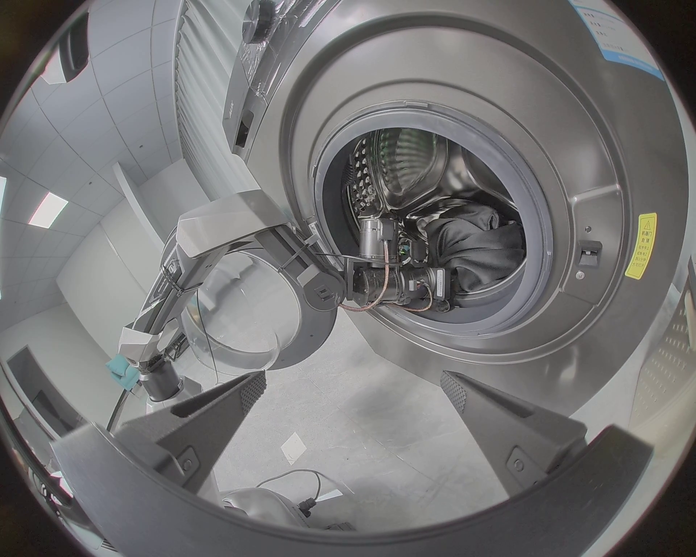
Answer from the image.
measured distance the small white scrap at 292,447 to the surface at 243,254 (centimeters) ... 66
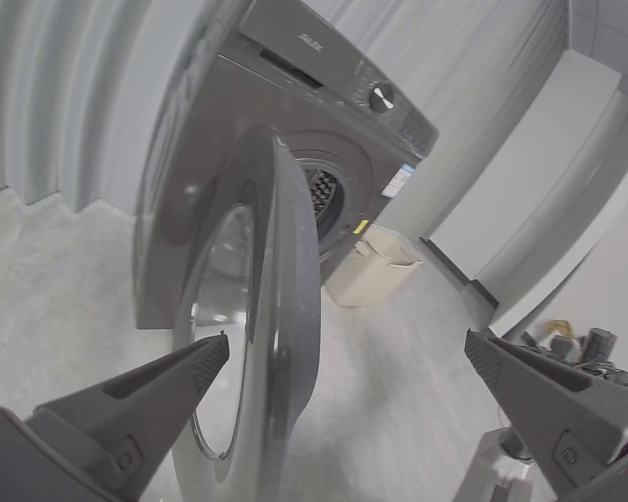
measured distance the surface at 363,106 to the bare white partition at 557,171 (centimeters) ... 271
